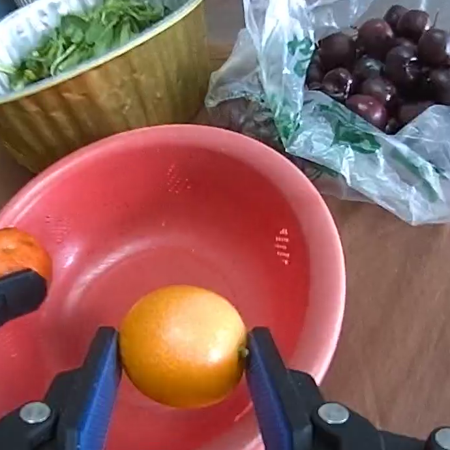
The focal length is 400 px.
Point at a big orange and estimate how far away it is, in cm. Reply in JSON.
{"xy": [182, 336], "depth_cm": 11.0}
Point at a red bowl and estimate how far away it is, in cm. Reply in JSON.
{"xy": [153, 207], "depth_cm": 24.5}
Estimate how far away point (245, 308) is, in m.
0.205
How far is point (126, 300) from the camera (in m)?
0.228
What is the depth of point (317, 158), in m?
0.199
